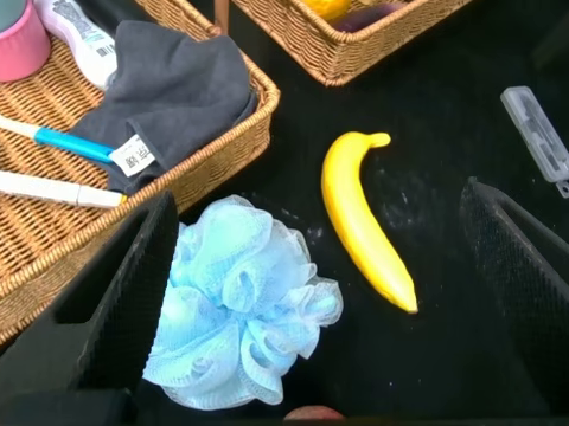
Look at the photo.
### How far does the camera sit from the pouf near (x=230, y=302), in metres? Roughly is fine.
Depth: 0.22 metres.

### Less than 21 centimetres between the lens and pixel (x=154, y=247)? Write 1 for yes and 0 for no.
1

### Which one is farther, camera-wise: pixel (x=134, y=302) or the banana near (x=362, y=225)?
The banana near (x=362, y=225) is the farther one.

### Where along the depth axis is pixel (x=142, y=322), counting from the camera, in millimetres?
95 millimetres from the camera.

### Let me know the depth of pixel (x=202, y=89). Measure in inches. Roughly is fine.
Estimated at 13 inches.

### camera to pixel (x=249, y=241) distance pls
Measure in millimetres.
Roughly 229 millimetres from the viewpoint.

